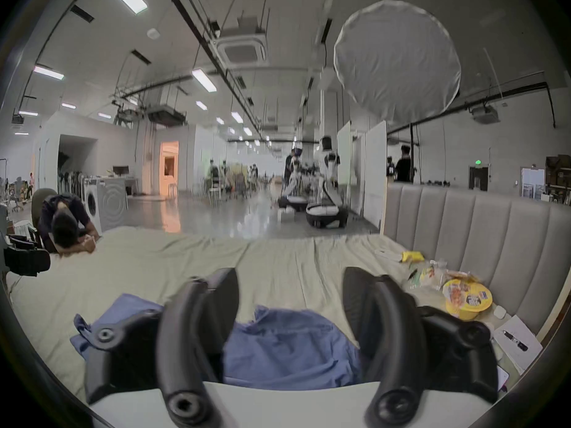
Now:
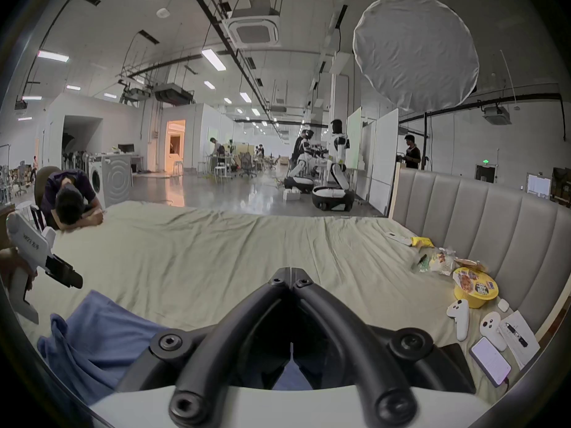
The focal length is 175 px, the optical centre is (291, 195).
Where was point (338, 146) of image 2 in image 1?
[328, 162]
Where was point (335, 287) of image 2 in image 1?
[321, 310]
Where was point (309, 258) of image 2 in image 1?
[296, 281]
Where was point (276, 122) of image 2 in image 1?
[268, 140]
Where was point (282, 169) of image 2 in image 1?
[276, 188]
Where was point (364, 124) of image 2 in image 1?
[354, 138]
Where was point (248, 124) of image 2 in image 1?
[241, 144]
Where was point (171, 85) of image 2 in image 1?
[164, 107]
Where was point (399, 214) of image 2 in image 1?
[390, 229]
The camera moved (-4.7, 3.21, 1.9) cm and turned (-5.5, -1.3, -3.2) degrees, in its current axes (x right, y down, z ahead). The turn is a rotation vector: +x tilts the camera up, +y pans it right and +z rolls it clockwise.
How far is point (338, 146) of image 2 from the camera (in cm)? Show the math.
Match in image 1: (328, 162)
Lens distortion: small
With the camera's turn undone = (328, 162) rotated by (5.5, 1.3, 3.2) degrees = (335, 146)
Shift in x = 335 - 338 = -3 px, too small to triangulate
Depth ≈ 267.9 cm
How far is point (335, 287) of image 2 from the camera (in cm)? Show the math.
Match in image 1: (321, 310)
Lens distortion: too large to triangulate
Depth ≈ 43.7 cm
